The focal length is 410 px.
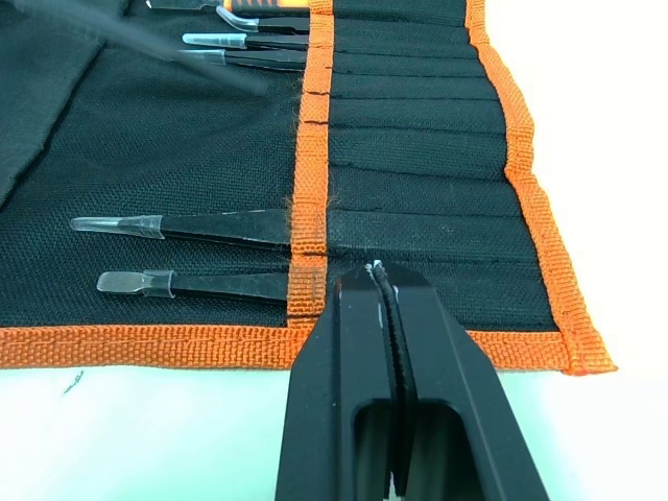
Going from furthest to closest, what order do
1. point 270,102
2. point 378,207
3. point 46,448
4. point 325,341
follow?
point 270,102 → point 378,207 → point 46,448 → point 325,341

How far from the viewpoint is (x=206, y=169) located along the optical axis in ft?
0.410

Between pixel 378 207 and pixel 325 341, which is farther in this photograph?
pixel 378 207

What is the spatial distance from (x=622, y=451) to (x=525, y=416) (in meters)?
0.023

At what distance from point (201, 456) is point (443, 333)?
0.196 feet

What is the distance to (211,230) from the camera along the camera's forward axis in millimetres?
112

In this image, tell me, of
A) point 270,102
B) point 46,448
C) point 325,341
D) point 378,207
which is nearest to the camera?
point 325,341

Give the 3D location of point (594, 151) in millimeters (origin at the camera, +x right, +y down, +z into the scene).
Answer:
(91, -33, 141)

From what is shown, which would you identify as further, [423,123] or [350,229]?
[423,123]

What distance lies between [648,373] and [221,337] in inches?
4.19

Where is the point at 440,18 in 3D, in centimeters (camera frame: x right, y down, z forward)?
(4.9, -10.4, 18.3)

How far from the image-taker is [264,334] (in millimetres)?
99

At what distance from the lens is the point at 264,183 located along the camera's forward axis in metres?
0.123

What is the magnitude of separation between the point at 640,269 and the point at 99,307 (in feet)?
0.484

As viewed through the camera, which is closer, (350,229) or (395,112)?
(350,229)

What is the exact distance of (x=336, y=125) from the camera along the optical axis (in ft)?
0.466

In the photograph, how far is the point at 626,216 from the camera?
0.125 meters

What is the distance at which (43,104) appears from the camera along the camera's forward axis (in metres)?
0.140

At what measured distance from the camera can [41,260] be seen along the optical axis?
10.7 centimetres

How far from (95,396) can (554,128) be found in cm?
16.4

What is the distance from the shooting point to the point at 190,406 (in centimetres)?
9.3

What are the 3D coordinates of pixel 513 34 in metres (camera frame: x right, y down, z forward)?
(0.080, -0.095, 0.180)
